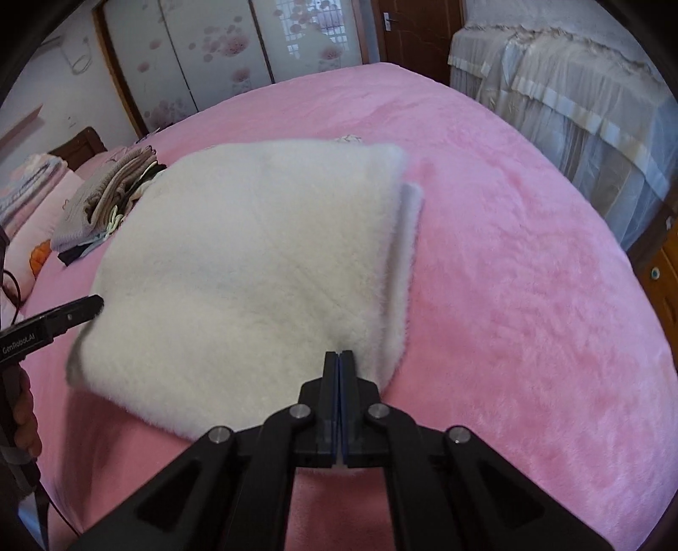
Note to self: check how much farther the spot at pixel (473, 109) is from the camera than the spot at pixel (465, 396). Spell it out.
Answer:
two hundred thirty-six millimetres
Kindly provide the distance between the spot at pixel (274, 336) and the spot at pixel (187, 173). Spell it out.
Answer:
two hundred twenty-seven millimetres
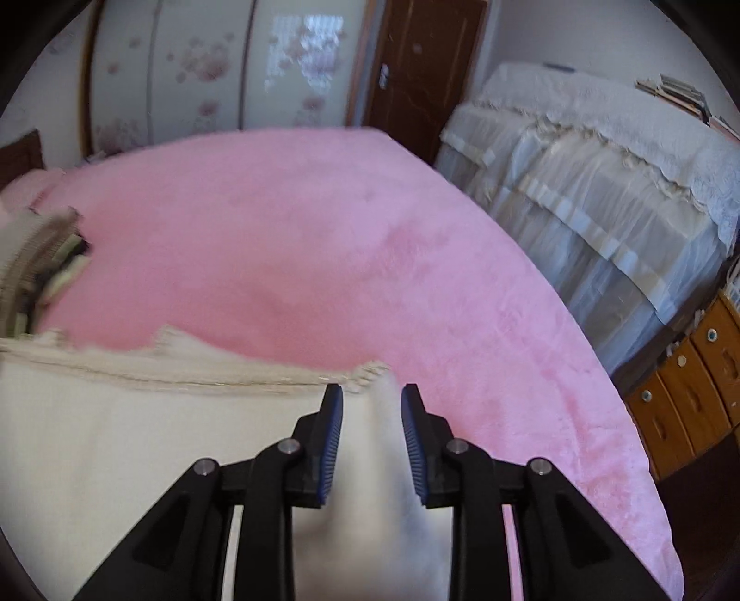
Note to self: check how much farther the spot at pixel (309, 162) is from the camera than the spot at pixel (221, 248). Spell it out.
Answer:
three hundred millimetres
Kindly provide the distance between the spot at pixel (309, 162) and the spot at pixel (574, 330). Spell it out.
Answer:
six hundred seventy-two millimetres
